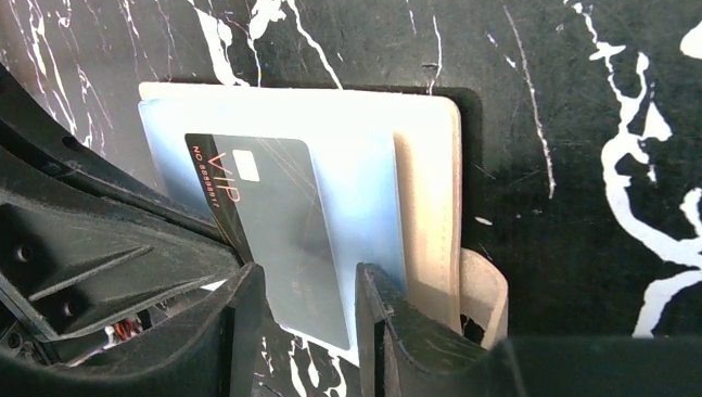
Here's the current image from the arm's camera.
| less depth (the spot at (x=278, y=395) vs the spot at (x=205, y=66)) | The spot at (x=205, y=66) |
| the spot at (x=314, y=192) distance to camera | 14.3 cm |
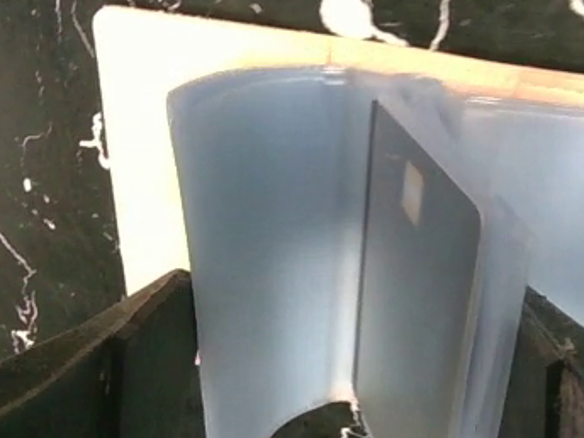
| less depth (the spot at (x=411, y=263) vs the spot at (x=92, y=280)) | The spot at (x=411, y=263) |
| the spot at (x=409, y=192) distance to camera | 14.8 cm |
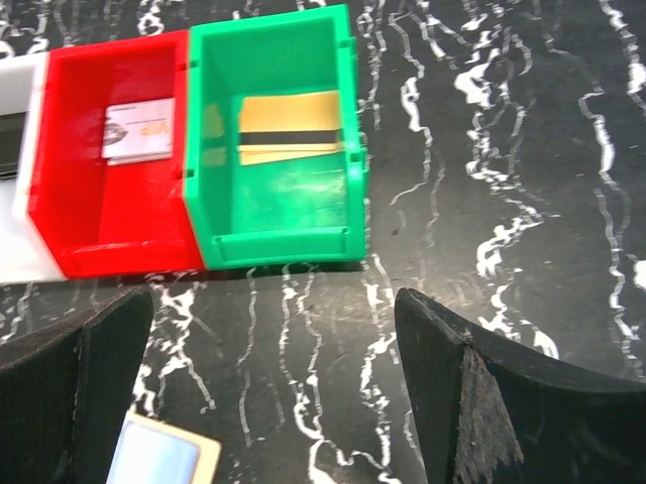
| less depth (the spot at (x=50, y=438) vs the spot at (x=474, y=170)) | The spot at (x=50, y=438) |
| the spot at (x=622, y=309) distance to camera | 32.5 cm |
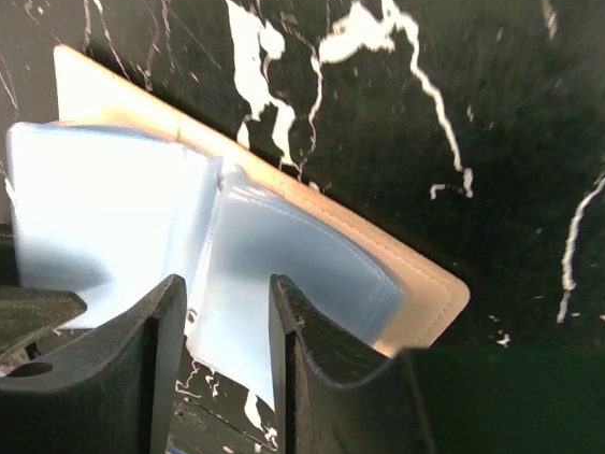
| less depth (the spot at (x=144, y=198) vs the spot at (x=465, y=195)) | The spot at (x=465, y=195) |
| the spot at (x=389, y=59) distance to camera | 11.3 cm |
